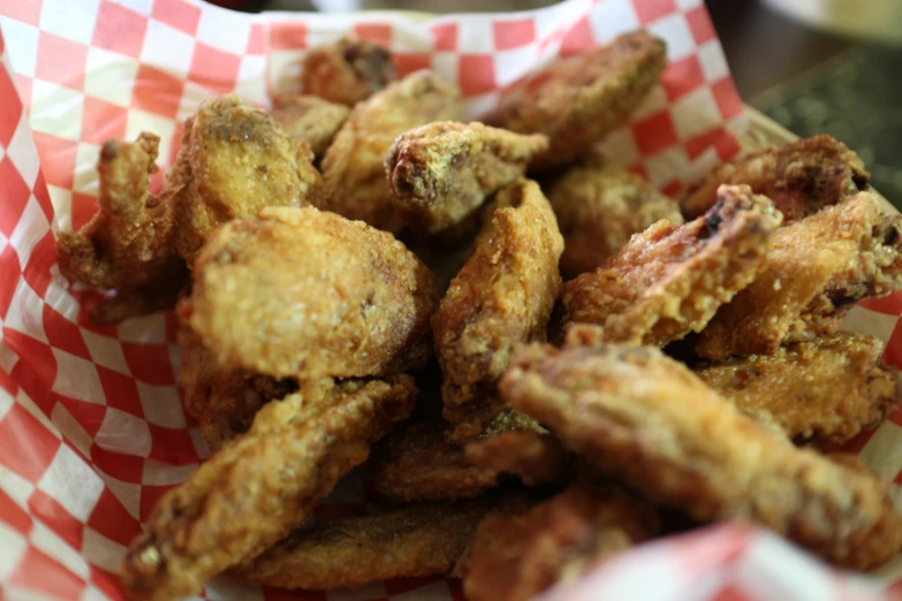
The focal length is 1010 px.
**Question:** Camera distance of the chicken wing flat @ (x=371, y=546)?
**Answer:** 25.0 centimetres

